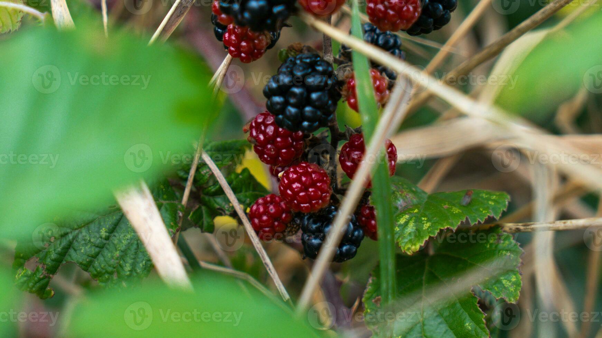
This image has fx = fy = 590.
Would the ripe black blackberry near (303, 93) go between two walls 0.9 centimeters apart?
no
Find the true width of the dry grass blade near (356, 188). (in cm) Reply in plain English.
roughly 0.3 centimeters
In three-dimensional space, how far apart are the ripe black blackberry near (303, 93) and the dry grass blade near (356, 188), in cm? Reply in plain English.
It comes to 2.7 centimeters.
